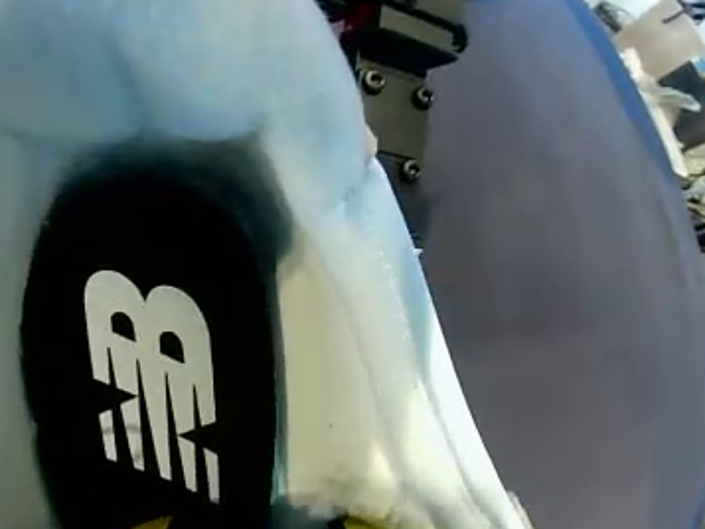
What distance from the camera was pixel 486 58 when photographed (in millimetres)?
220

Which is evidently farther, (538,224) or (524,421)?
(538,224)

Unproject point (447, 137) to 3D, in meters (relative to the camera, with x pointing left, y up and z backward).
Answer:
(-0.045, 0.060, -0.185)

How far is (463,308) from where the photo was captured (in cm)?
16.2

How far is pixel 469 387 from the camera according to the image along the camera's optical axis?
0.155 metres

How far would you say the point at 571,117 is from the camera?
23.7cm

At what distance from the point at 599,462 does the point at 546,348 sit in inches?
2.96

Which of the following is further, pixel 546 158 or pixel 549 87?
pixel 549 87

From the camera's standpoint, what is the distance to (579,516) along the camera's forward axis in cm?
16.4

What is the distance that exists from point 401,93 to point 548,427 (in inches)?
5.93

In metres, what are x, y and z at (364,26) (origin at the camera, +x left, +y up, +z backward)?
(-0.006, 0.056, -0.086)

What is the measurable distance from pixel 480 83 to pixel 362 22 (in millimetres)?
146

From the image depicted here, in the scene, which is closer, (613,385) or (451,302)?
(451,302)

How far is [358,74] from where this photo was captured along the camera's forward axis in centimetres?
9.4

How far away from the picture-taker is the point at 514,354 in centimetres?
16.7

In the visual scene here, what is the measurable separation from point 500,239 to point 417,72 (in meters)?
0.100

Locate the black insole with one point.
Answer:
(147, 370)

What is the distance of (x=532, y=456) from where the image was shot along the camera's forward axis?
0.159 m
